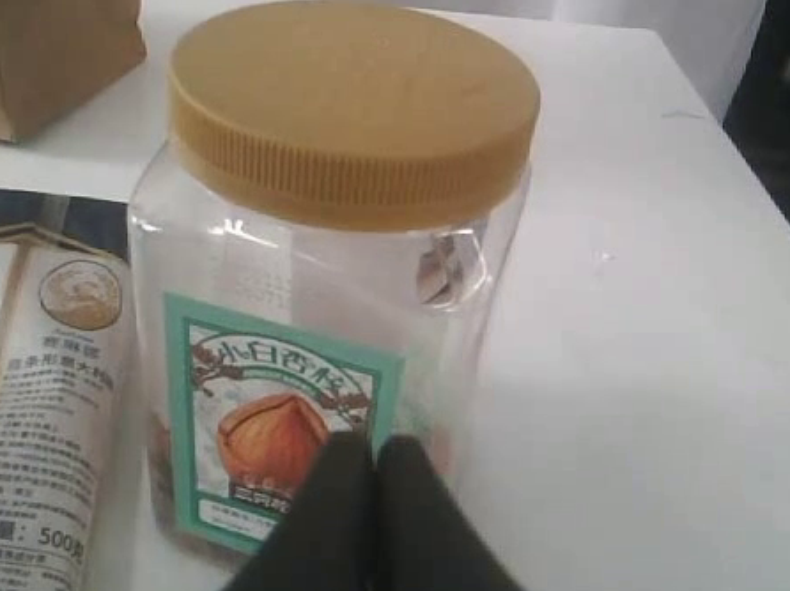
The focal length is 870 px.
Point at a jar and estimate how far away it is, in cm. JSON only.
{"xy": [325, 214], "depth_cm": 17.8}
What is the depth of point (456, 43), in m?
0.22
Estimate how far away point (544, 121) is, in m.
0.57
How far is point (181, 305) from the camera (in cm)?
20.7
